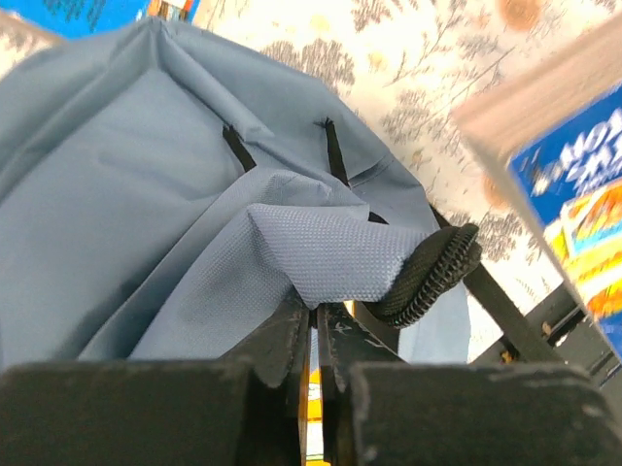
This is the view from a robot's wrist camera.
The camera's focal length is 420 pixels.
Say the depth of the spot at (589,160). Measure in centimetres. It's 15.0 centimetres away.
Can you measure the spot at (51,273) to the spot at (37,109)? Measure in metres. The distance is about 0.113 metres.
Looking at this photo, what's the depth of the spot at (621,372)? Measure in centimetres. Close to 39.0 centimetres.
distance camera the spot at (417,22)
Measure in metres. The spot at (417,22) sits about 0.373 metres away.
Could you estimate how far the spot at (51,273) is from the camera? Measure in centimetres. The camera is 27.0 centimetres from the spot at (51,273).
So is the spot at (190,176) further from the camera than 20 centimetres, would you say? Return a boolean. true
